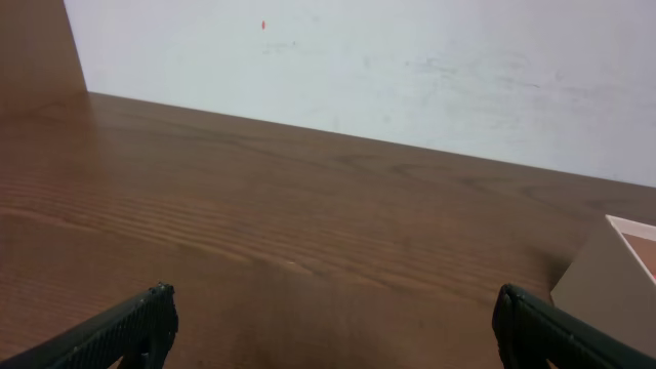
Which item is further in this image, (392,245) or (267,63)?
(267,63)

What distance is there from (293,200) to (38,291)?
0.260m

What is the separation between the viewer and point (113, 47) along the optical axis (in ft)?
1.975

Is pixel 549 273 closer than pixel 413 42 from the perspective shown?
Yes

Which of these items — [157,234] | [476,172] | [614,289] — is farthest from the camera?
[476,172]

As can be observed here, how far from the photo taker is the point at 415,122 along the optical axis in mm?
594

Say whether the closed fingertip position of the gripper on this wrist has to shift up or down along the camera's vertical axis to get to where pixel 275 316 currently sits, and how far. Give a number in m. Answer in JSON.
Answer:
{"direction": "down", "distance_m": 0.078}

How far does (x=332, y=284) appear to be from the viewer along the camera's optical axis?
12.62 inches

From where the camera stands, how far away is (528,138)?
1.906 ft

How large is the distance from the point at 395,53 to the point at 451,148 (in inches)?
7.87

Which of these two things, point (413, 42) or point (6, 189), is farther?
point (413, 42)

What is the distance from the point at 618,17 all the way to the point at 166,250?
2.186 ft

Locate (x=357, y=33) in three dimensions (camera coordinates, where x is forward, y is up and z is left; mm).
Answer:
(530, 244, -43)

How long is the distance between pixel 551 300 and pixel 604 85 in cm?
38.9

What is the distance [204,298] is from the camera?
290 mm

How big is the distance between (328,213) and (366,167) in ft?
0.474

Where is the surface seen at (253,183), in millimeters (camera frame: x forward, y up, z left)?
(453, 2, 104)

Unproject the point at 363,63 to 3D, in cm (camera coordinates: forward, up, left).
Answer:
(55.3, 20.4, -5.4)

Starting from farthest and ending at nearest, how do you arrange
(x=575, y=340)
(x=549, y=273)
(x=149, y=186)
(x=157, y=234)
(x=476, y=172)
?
(x=476, y=172)
(x=149, y=186)
(x=549, y=273)
(x=157, y=234)
(x=575, y=340)

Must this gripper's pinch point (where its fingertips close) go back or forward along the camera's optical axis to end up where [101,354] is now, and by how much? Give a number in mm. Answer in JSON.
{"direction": "back", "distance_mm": 25}

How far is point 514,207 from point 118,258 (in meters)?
0.499

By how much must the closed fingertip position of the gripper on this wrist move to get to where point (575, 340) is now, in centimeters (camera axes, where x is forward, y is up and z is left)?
(-3.2, 0.4, -4.8)

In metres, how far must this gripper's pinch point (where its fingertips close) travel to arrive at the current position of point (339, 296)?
0.226

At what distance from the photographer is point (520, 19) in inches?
19.21

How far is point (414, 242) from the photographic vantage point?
38.9cm

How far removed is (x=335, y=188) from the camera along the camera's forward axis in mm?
470

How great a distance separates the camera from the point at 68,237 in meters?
0.330
